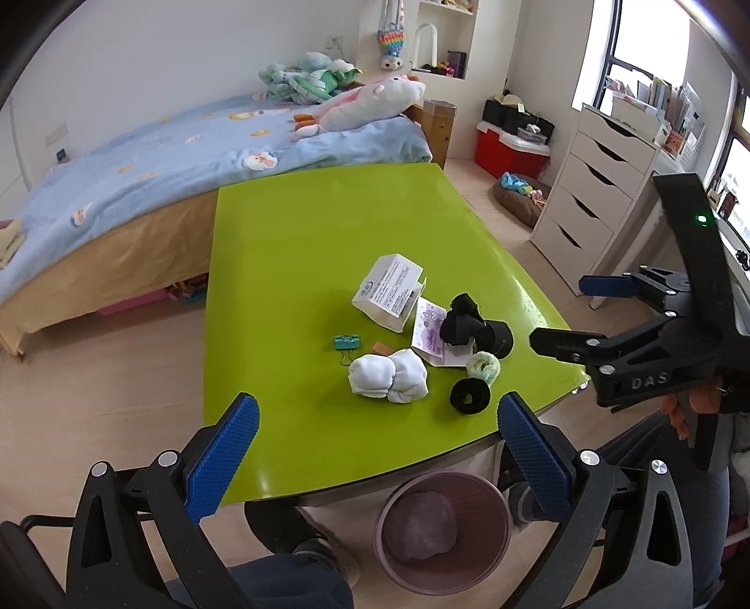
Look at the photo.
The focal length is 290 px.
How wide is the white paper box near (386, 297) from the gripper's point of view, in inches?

2.4 inches

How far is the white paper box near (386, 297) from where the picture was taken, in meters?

0.286 meters

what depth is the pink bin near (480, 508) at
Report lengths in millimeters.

396 millimeters

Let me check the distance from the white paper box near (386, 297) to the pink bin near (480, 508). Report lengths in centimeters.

40.3 centimeters

